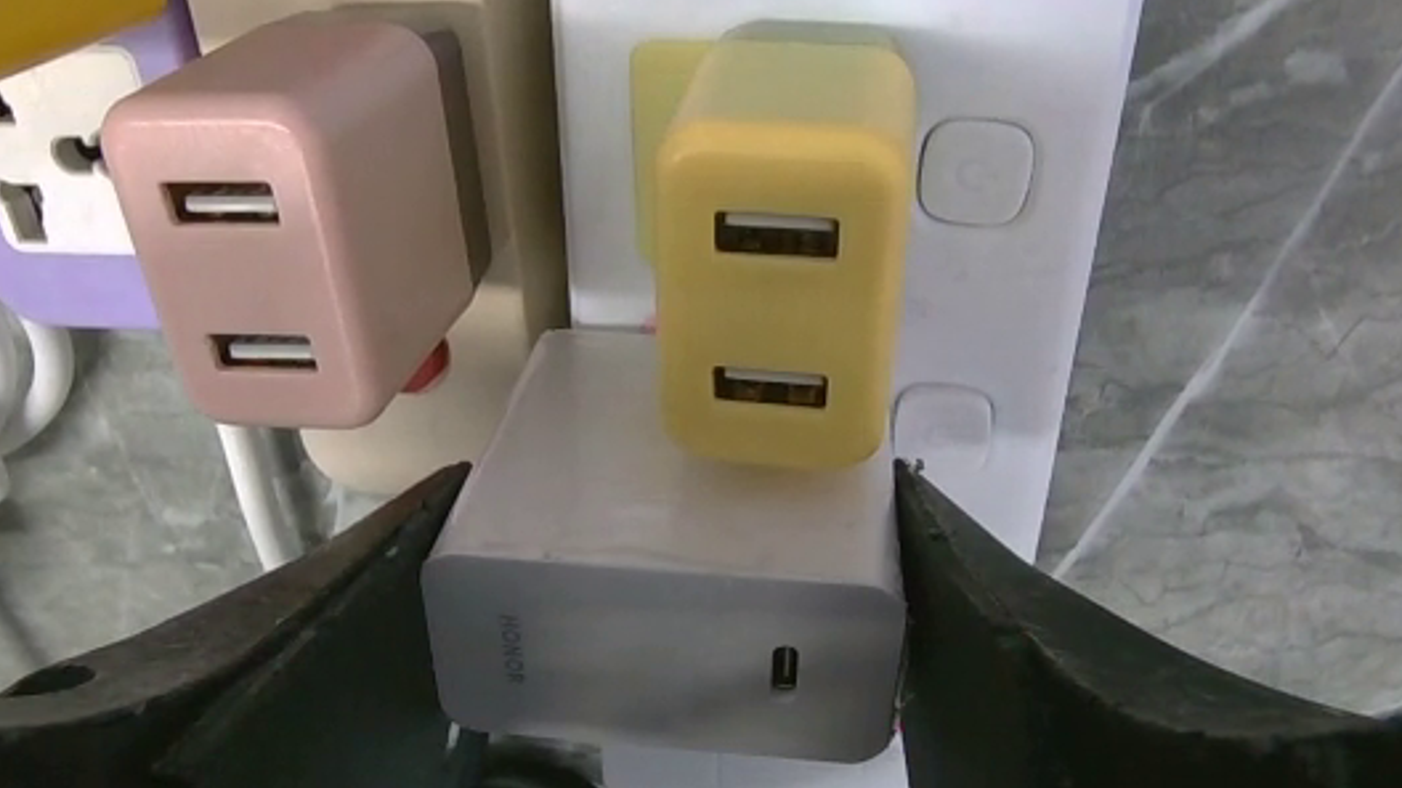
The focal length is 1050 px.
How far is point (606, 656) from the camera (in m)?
0.122
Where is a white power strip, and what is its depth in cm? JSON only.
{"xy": [1116, 80], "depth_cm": 13.5}
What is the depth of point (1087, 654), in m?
0.082
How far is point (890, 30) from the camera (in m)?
0.136
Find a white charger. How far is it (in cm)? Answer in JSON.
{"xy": [670, 595], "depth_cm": 11.7}
